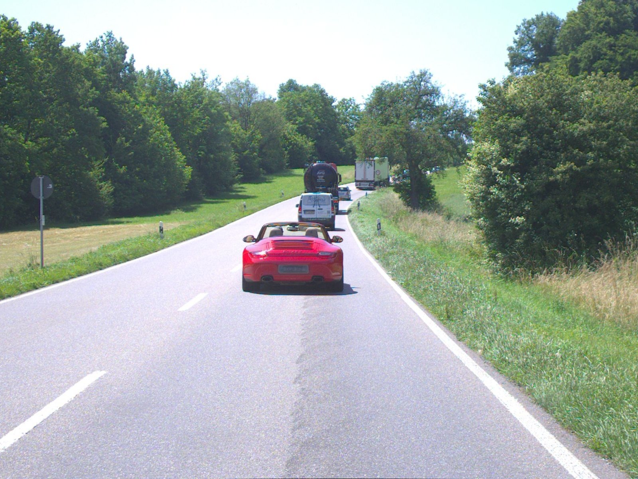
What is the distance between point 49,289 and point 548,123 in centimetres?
1393

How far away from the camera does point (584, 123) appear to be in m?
34.3

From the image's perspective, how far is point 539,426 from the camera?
9.77 metres

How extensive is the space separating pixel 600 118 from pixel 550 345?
68.9 ft

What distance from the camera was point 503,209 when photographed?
3469cm

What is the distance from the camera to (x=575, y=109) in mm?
34199

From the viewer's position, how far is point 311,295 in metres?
23.9

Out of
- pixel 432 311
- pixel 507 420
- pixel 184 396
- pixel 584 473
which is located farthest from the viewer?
pixel 432 311

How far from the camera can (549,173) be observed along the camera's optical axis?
33694mm

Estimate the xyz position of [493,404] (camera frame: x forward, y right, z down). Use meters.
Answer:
(10.90, 1.39, 1.31)

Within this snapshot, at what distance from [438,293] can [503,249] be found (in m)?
11.7

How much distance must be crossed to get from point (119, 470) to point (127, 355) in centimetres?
639

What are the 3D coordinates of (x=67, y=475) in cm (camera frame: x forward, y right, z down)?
(804, -147, 138)

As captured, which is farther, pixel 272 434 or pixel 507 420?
pixel 507 420

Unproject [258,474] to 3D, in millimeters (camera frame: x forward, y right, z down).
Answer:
(8050, -357, 1375)

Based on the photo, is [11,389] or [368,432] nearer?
[368,432]

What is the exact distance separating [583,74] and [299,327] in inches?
807

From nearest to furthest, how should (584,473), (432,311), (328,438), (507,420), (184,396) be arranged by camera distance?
(584,473) → (328,438) → (507,420) → (184,396) → (432,311)

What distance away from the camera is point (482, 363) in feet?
45.2

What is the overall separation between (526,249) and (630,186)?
3.28m

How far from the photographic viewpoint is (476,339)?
15909mm

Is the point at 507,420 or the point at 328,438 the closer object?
the point at 328,438

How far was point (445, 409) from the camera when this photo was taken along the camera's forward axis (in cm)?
1056
